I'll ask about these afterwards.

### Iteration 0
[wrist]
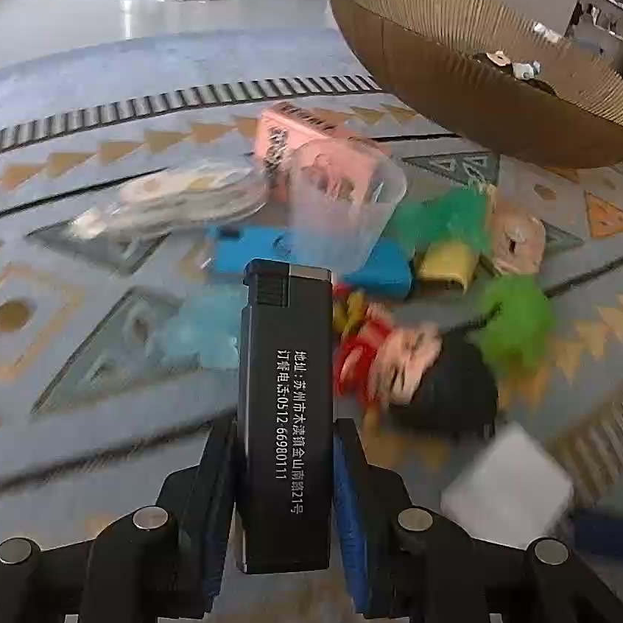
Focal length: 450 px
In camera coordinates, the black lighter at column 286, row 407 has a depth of 4 inches.

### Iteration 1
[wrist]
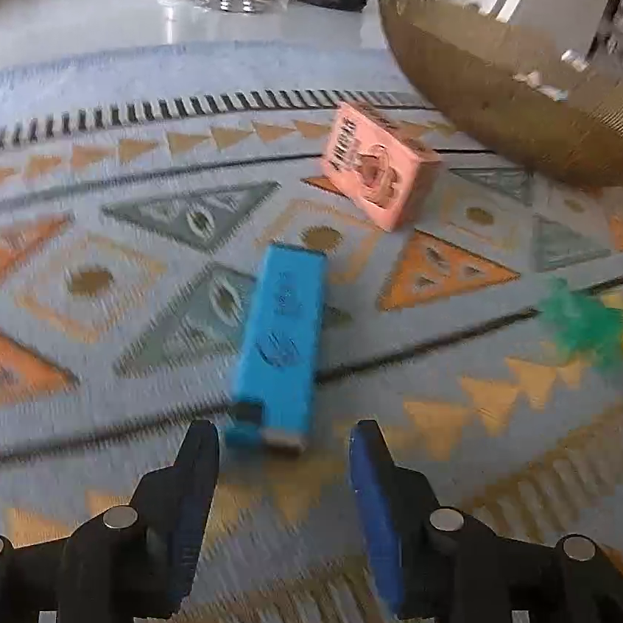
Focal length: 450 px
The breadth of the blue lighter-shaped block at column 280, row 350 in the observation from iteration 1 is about 1 inch.
